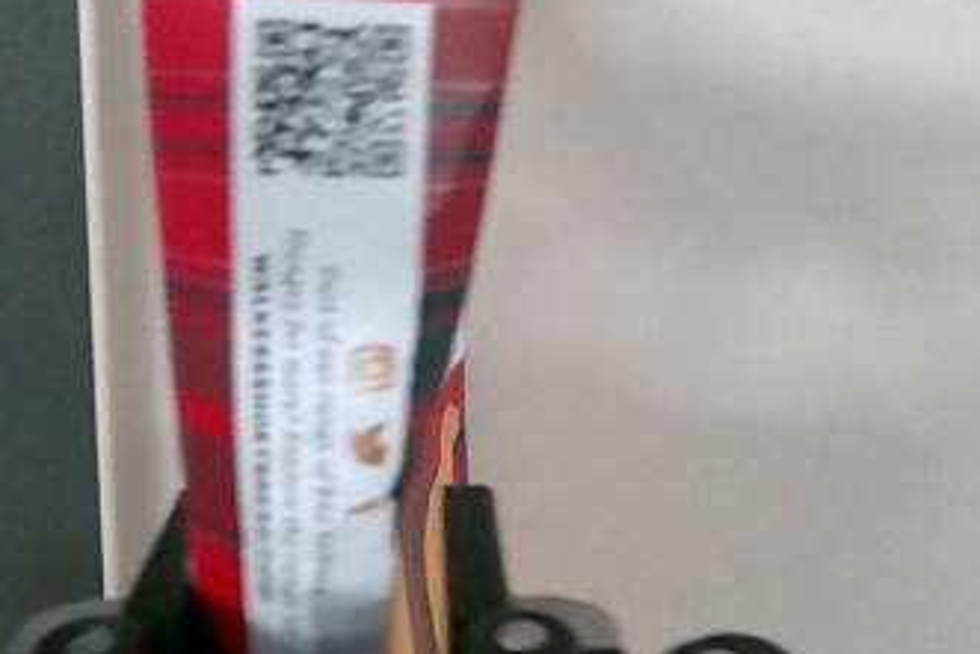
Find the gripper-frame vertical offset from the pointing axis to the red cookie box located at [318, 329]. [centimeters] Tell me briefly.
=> The red cookie box located at [318, 329] is 4.3 cm up.
